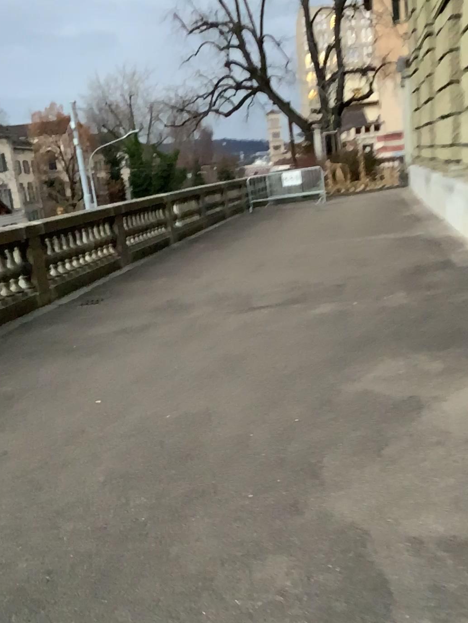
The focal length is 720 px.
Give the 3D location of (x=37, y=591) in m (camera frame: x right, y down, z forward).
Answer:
(-0.71, 1.02, 2.62)

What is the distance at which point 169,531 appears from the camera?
9.53ft

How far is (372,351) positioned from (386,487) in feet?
6.29

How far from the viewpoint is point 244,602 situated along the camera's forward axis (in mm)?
2367

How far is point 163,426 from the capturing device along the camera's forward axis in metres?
4.11

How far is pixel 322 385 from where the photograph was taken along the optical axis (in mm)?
4368

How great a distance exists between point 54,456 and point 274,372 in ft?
5.12

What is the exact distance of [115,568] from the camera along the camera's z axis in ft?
8.81

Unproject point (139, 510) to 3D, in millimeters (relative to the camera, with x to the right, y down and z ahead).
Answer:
(-413, 871, 3122)

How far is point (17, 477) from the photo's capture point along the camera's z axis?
3.73 metres

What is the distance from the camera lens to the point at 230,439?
3.77m

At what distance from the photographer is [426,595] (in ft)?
7.37

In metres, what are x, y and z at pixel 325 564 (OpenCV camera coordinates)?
(0.32, 0.90, 2.51)

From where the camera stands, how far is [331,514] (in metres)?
2.85
